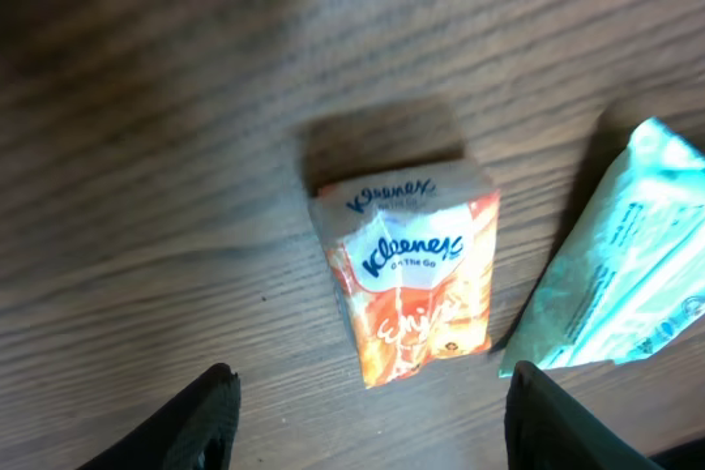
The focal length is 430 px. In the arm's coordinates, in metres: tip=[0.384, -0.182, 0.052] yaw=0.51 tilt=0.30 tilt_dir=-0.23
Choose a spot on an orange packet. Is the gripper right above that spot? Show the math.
Orange packet: pixel (406, 221)
Where the gripper would land: (336, 283)
Gap right in the picture ≈ 0.020 m
Gap up in the picture ≈ 0.020 m
Picture right, in the arm's axes = (cos(yaw), sin(yaw)) = (cos(0.51), sin(0.51)) = (0.873, 0.488)
Picture up, in the arm's axes = (-sin(yaw), cos(yaw)) = (-0.488, 0.873)
Move = gap right × picture right + gap up × picture up = 0.020 × (0.873, 0.488) + 0.020 × (-0.488, 0.873) = (0.008, 0.027) m
Target = tip + move = (0.384, -0.182) + (0.008, 0.027) = (0.392, -0.155) m
Distance to move = √(0.008² + 0.027²) = 0.028 m
Lined up (within 0.02 m)? 0.028 ≥ 0.02, so no
